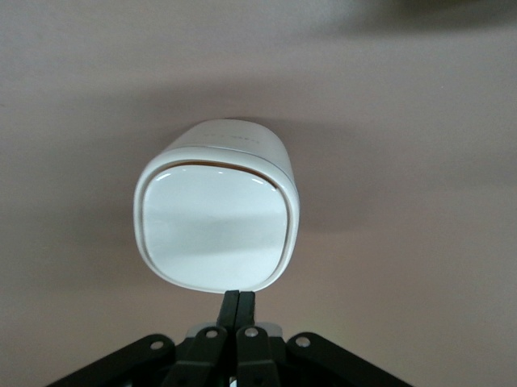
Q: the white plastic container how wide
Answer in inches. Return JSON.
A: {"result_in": 5}
